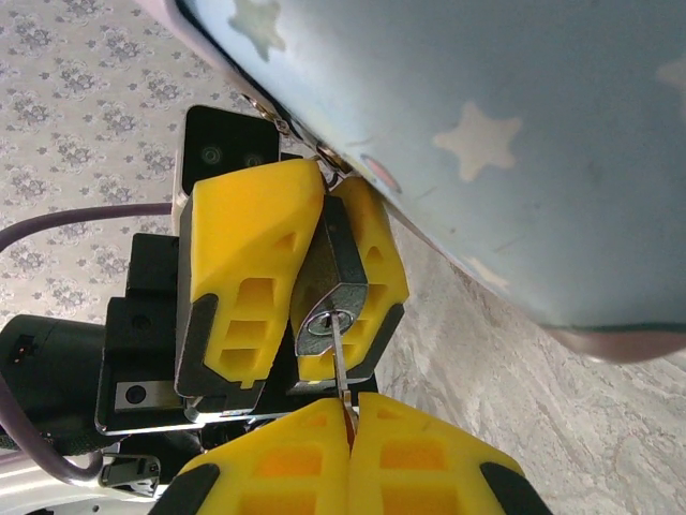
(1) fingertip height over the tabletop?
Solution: I'd estimate 13.7cm.
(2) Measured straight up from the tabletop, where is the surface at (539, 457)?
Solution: Its height is 0.0cm.
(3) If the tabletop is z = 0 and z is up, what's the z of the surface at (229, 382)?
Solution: Its height is 16.6cm.
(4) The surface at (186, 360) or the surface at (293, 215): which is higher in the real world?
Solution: The surface at (186, 360) is higher.
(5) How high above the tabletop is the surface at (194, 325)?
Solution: It's 17.3cm up.
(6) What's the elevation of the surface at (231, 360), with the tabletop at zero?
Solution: It's 16.5cm up.
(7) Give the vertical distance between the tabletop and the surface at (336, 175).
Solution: It's 14.1cm up.
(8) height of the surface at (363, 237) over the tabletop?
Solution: Its height is 13.5cm.
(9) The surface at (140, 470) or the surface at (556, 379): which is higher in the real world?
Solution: The surface at (140, 470) is higher.
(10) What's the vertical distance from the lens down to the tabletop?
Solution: The camera is at 15.6cm.
